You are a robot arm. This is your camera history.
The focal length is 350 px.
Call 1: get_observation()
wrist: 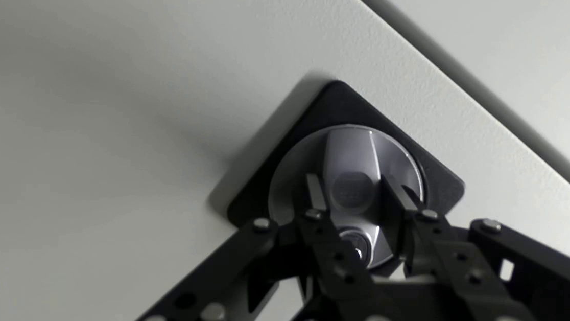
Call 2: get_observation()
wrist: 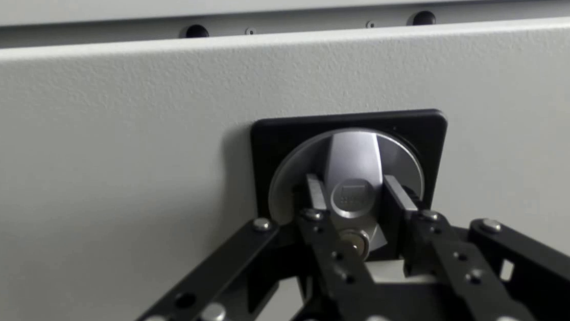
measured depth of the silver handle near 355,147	16 centimeters
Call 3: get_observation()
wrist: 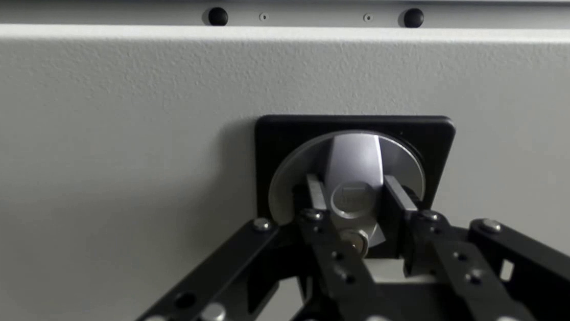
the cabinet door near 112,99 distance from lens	16 centimeters
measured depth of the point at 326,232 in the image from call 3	11 centimeters
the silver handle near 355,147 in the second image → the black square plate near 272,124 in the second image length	4 centimeters
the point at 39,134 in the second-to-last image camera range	16 centimeters
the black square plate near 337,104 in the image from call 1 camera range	16 centimeters
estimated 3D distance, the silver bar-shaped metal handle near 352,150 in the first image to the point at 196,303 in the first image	10 centimeters
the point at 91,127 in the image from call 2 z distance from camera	16 centimeters
